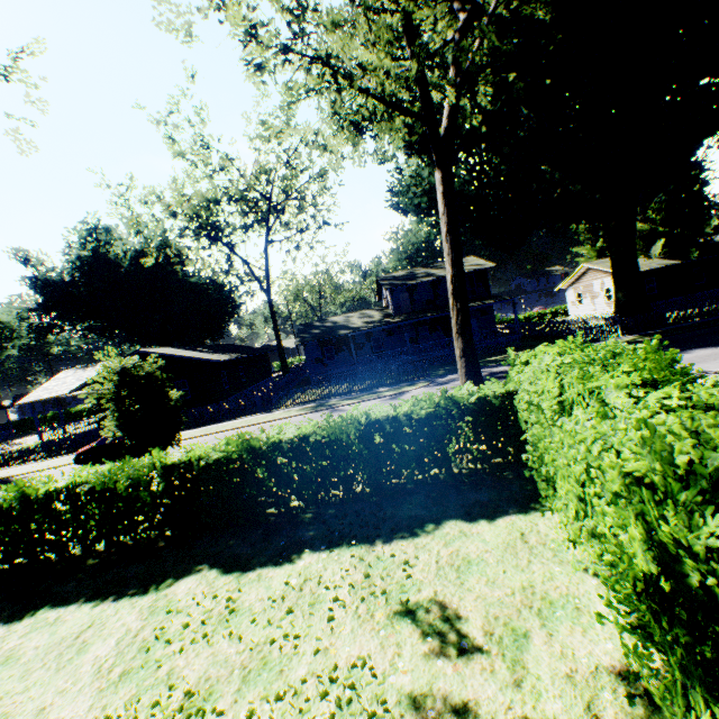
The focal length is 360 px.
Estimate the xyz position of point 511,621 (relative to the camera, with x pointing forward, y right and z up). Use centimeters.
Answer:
(476, 202, -347)

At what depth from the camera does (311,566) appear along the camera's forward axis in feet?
22.5

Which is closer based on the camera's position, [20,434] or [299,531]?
[299,531]

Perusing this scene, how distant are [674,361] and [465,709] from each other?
493 cm

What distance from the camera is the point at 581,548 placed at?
14.3ft

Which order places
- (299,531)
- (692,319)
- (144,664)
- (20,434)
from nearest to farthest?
(144,664) < (299,531) < (692,319) < (20,434)

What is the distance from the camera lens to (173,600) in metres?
6.75

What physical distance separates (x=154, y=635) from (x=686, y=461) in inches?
302

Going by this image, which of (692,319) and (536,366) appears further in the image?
(692,319)

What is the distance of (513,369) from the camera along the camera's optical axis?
27.3 feet

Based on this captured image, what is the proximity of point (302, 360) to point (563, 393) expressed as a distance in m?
70.5

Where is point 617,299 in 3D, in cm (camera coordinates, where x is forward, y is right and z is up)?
(2725, 1954, 456)

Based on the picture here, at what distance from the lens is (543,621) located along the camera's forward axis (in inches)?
184

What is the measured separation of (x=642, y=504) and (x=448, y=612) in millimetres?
3418

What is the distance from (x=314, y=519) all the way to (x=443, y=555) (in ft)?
11.5

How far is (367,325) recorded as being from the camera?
122 ft

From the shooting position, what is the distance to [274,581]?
6.67m

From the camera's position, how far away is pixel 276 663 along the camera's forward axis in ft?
16.1

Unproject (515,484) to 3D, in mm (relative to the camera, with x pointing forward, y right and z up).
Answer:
(8305, 3594, -2894)

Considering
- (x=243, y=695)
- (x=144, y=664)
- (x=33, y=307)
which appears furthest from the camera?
(x=33, y=307)

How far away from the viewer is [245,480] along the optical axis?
28.3 feet

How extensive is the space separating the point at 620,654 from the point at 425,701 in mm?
2265

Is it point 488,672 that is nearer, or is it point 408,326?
point 488,672
